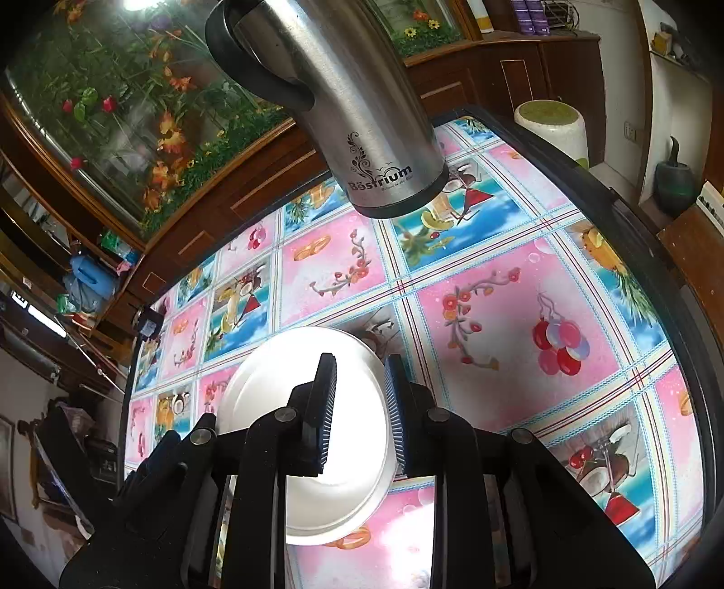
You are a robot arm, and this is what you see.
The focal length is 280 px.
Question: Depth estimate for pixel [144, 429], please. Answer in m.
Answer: 0.335 m

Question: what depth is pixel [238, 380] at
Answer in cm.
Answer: 20.2 cm

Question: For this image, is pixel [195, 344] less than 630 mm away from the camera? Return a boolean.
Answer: True

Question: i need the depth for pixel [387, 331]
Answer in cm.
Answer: 22.6 cm

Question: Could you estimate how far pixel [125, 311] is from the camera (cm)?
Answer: 119.9 cm

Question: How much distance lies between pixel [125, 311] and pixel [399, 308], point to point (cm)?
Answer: 169.4 cm

